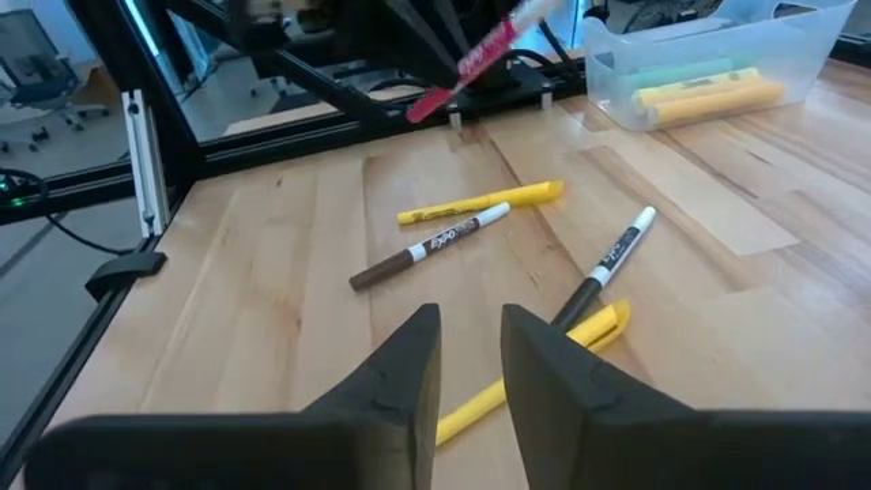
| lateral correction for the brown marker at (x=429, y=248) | left |
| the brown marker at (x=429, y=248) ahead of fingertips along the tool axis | 20.2 centimeters |
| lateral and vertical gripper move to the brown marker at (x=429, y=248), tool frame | 1.3 centimeters left; 5.7 centimeters down |
